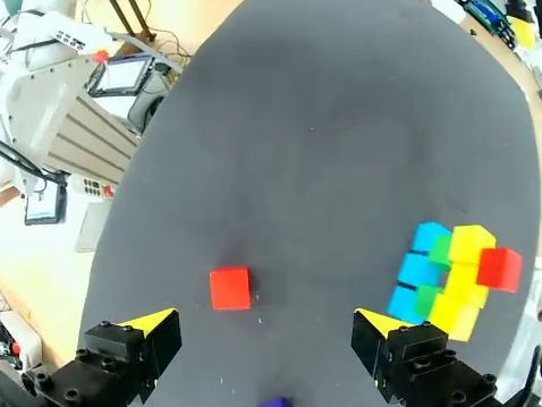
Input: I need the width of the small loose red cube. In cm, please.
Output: 3cm
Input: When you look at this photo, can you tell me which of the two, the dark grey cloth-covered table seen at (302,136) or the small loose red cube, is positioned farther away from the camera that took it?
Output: the dark grey cloth-covered table
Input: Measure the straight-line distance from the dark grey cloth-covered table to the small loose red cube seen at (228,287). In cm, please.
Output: 15cm
